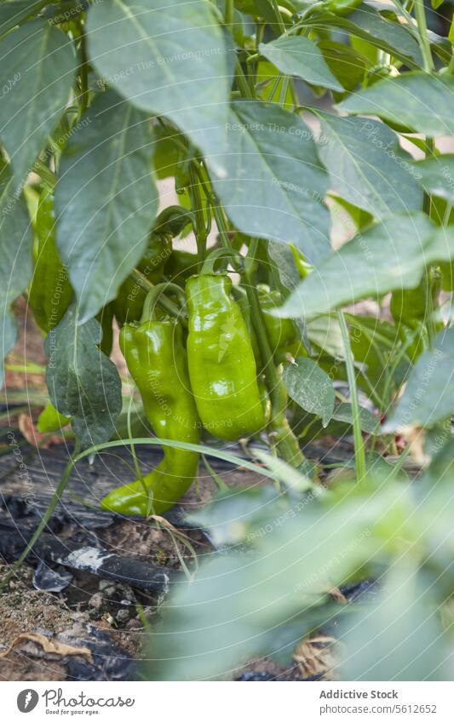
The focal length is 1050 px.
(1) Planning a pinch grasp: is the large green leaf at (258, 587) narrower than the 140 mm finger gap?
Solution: Yep.
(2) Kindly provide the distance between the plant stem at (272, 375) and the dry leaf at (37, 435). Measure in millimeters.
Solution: 247 mm.
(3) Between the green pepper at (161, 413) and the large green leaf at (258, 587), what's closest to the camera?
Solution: The large green leaf.
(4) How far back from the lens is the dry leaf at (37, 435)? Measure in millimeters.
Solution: 767 mm.
